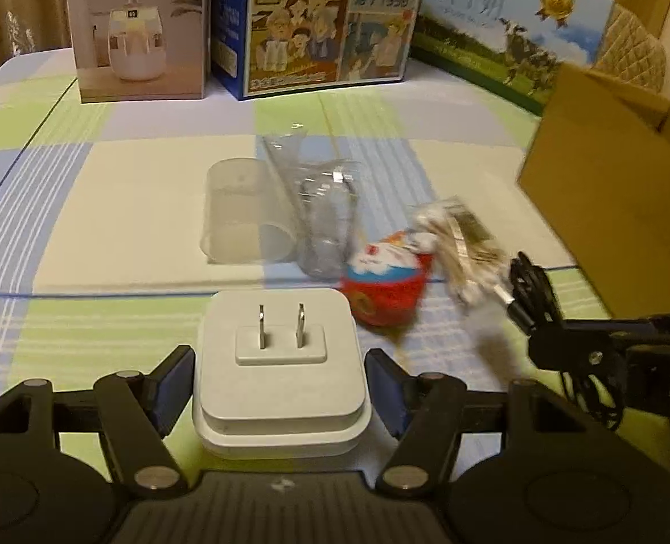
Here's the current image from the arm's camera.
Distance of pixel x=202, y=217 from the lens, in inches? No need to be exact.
roughly 11 in

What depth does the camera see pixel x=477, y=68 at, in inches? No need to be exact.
roughly 21 in

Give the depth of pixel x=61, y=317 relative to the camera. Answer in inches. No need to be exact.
roughly 8 in

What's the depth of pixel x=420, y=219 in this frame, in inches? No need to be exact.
roughly 11 in

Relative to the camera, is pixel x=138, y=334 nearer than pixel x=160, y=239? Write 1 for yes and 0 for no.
1

